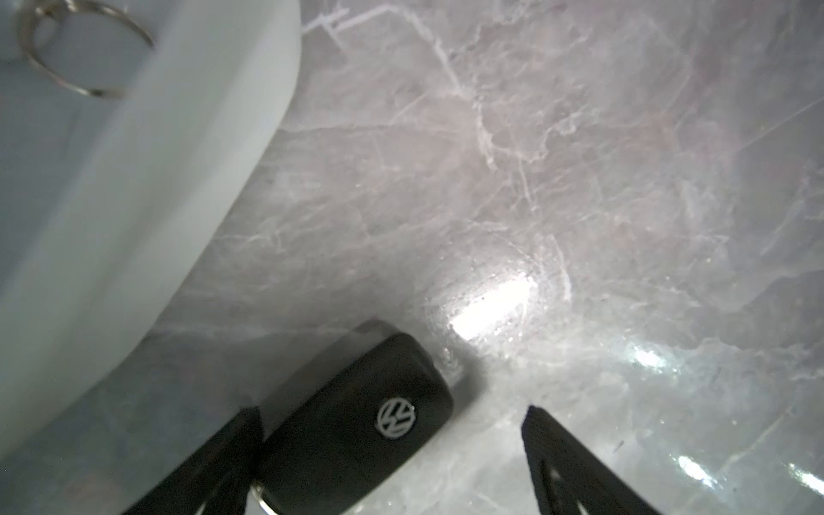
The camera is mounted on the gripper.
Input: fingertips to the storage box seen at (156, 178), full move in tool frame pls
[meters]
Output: 0.072 meters to the left, 0.070 meters up and 0.024 meters forward to reach the storage box seen at (156, 178).
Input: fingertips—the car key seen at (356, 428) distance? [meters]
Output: Something like 0.015 meters.
